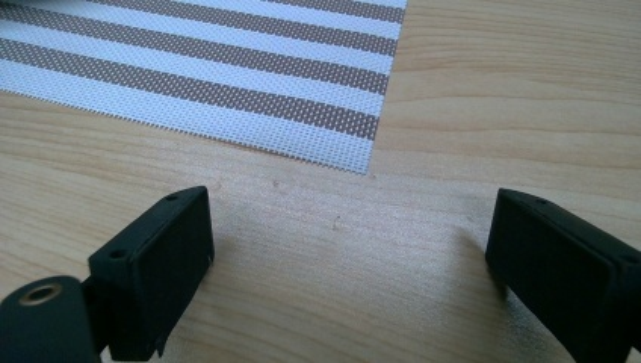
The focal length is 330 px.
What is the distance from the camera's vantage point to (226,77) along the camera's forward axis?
0.136 metres

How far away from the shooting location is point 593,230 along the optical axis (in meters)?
0.064

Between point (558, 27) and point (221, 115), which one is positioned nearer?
point (221, 115)

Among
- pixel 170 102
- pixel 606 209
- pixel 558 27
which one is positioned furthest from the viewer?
pixel 558 27

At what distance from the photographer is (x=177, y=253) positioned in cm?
7.0

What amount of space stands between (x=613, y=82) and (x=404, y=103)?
0.089 meters

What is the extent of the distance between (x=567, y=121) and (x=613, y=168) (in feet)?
0.075

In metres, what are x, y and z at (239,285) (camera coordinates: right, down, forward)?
(-0.024, 0.031, 0.098)

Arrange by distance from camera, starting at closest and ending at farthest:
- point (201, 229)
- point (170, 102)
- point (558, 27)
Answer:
point (201, 229), point (170, 102), point (558, 27)

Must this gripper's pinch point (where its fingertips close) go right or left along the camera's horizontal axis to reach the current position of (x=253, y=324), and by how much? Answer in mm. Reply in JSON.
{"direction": "left", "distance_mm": 28}

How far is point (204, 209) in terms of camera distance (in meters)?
0.083

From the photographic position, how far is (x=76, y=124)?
12.6 centimetres

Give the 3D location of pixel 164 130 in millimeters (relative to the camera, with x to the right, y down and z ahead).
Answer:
(-59, -19, 125)

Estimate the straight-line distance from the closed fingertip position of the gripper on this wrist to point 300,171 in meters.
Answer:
0.019

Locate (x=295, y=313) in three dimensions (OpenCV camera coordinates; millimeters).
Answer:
(-7, 38, 95)

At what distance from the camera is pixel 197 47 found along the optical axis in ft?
0.474

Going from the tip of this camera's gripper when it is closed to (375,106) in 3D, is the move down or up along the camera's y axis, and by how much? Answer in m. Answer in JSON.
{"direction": "up", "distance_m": 0.036}

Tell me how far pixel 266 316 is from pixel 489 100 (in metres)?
0.116

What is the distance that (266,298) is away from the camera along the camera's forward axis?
0.096m

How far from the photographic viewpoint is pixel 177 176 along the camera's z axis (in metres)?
0.116

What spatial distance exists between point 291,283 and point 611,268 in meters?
0.074

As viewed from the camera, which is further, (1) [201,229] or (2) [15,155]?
(2) [15,155]

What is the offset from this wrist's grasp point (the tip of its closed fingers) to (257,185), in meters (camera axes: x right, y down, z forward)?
(-0.030, -0.005, 0.001)

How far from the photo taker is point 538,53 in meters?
0.144

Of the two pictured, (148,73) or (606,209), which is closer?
(606,209)

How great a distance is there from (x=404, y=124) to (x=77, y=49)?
146 millimetres

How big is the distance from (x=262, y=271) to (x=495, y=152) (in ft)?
0.303
